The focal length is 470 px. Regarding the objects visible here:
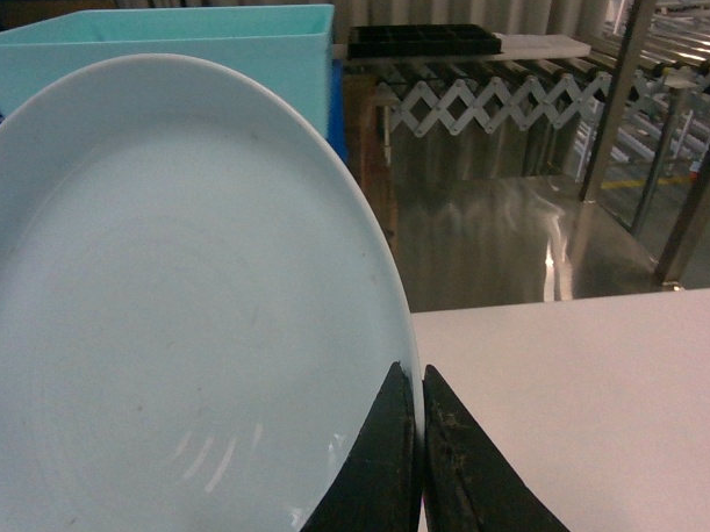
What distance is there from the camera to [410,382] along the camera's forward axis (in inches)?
3.46

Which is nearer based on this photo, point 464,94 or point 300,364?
point 300,364

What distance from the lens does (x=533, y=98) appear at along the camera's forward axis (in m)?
1.392

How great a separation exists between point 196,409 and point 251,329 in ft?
0.090

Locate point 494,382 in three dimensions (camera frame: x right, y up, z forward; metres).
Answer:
(0.147, -0.124, 0.487)

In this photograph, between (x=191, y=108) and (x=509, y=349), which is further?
(x=509, y=349)

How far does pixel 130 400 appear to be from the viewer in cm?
13.5

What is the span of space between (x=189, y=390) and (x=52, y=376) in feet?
0.164

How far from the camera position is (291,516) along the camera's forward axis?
110mm

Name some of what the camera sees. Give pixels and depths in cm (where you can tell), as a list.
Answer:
- white table (594, 403): 45.9 cm
- blue tray (224, 59)

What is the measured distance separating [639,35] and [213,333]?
1293 millimetres

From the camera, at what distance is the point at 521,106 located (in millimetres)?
1414

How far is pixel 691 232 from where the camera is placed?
964 millimetres

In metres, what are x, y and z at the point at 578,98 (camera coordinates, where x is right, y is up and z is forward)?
(0.671, 0.506, 1.386)

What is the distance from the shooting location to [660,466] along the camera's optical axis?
400 millimetres

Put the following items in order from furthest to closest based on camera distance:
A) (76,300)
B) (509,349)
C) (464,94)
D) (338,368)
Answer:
(464,94) > (509,349) > (76,300) > (338,368)

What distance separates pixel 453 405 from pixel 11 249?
0.485ft

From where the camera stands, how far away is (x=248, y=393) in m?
0.122
